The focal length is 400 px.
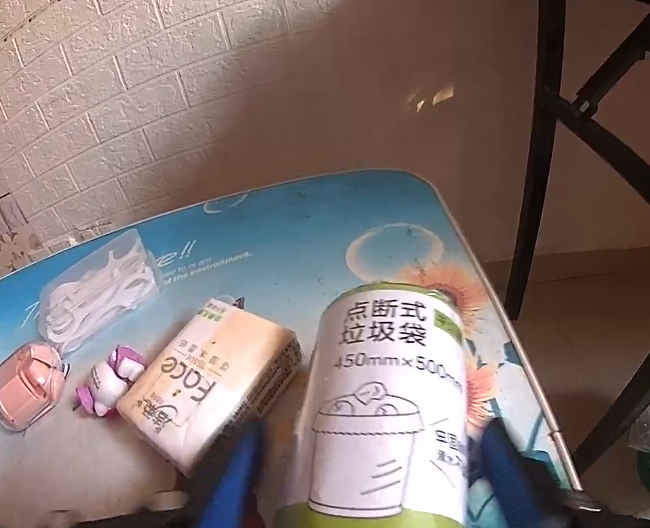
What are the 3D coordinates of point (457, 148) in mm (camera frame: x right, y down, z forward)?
(233, -215, 671)

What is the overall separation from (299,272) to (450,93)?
1.795ft

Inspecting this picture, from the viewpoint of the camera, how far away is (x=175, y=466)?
4.57 inches

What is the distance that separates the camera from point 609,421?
37.5cm

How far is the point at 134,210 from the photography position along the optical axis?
0.752m

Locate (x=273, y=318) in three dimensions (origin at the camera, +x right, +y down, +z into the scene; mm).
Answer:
(-24, 25, 179)

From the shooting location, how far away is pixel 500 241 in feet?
2.630

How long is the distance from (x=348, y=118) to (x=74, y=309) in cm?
55.5

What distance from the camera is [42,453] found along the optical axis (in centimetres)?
14.1

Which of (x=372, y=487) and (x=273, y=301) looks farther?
(x=273, y=301)

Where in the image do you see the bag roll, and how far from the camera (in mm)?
(383, 456), 74 mm

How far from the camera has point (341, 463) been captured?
75 mm

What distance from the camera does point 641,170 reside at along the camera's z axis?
0.988 feet

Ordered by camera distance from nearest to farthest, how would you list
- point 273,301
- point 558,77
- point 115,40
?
point 273,301
point 558,77
point 115,40

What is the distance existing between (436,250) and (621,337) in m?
0.804

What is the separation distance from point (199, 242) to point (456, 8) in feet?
1.797

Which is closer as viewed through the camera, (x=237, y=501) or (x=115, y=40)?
(x=237, y=501)

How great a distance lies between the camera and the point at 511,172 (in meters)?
0.693
